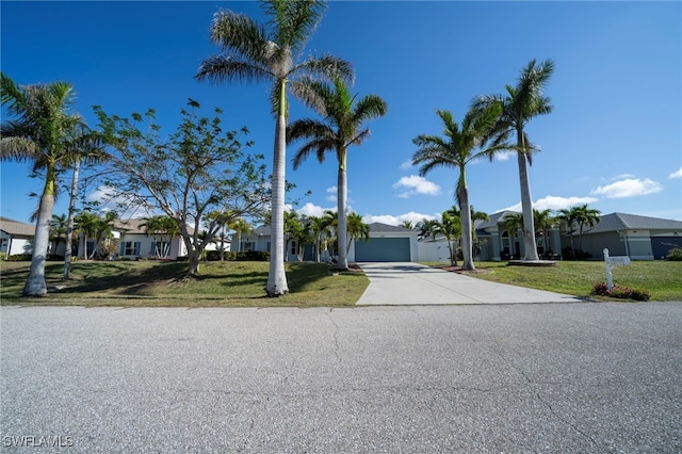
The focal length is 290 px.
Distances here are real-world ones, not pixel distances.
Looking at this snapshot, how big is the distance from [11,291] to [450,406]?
1901cm

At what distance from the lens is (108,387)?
120 inches

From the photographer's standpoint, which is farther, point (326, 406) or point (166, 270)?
point (166, 270)

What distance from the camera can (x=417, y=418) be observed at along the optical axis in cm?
242

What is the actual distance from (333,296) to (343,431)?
7219 millimetres

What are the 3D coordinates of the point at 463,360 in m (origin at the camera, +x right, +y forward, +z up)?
(1.57, 3.67, -1.72)

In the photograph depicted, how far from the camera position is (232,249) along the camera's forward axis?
31609mm

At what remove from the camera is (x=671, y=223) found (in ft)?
85.0

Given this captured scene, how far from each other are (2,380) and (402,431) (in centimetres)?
445

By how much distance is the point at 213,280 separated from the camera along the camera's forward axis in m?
15.6

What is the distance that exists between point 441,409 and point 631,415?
1.58 metres

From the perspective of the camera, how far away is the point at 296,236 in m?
28.3

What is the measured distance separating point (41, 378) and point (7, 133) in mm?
14006

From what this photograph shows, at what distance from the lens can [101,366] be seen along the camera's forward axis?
3623 mm

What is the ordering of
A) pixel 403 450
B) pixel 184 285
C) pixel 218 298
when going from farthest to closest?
pixel 184 285, pixel 218 298, pixel 403 450

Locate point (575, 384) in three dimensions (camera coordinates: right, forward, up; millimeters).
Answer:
(2489, 3021, -1665)

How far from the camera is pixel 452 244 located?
22156 millimetres

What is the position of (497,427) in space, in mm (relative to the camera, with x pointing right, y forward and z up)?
(1246, 2277, -1604)

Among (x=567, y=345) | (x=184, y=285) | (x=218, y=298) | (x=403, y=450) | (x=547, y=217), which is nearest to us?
(x=403, y=450)

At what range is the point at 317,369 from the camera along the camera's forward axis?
3.46 metres

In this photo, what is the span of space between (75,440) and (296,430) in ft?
5.50

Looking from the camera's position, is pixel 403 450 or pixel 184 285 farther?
pixel 184 285
